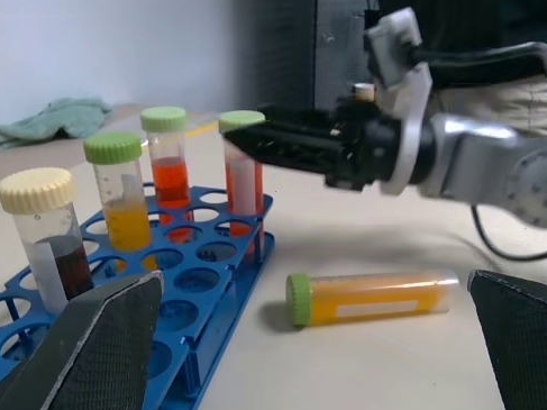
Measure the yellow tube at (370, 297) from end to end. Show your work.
Actual size: about 10.9 cm
Edge pixels: (288, 300), (449, 296)
Apparent size = sqrt((449 - 288)^2 + (300 - 296)^2) = 161 px
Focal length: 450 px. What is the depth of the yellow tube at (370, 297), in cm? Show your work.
Distance = focal length * actual size / apparent size = 450 * 10.9 / 161 = 30.5 cm
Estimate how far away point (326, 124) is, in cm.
29.7
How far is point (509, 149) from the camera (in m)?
0.278
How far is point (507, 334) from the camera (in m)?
0.087
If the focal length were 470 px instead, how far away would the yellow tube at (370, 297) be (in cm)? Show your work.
Distance = focal length * actual size / apparent size = 470 * 10.9 / 161 = 31.8 cm
